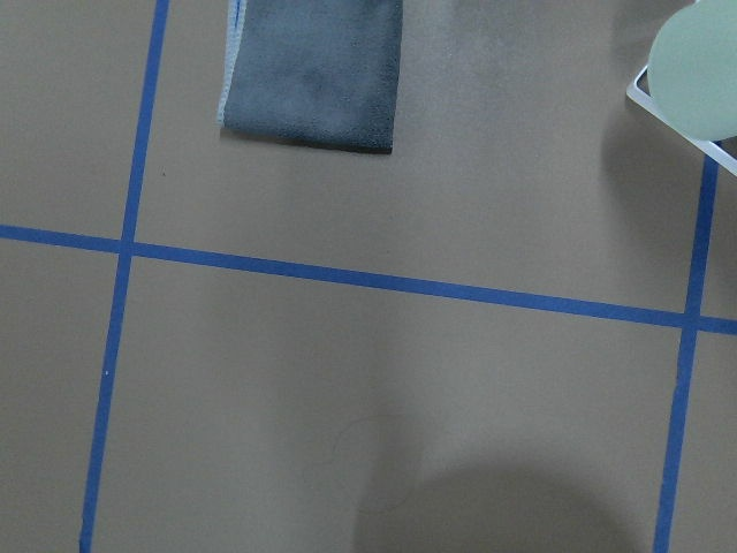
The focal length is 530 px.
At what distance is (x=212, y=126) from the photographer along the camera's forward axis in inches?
15.23

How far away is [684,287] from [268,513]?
32.6 cm

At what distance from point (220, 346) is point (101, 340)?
0.295ft

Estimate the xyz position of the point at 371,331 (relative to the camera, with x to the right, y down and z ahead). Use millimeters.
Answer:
(1, 40, 375)

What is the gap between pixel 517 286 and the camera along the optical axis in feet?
1.20

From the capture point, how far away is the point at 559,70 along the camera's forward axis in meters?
0.37

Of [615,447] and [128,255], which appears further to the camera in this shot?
[128,255]

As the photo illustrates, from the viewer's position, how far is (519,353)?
0.36m

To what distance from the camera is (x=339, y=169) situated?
1.241ft

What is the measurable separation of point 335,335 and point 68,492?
0.23m

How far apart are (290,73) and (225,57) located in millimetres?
55

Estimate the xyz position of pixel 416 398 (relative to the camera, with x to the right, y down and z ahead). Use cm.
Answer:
(3.2, 8.6, 37.1)

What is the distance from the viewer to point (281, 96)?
0.37 meters

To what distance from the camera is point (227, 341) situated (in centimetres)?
38.3

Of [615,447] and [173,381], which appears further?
[173,381]

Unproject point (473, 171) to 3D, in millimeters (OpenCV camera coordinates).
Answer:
(72, -72, 370)

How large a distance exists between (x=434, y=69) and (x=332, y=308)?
0.599 feet

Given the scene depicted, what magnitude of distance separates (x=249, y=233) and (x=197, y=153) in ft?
0.23

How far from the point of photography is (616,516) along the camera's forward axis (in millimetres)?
358

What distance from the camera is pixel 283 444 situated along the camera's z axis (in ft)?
1.24
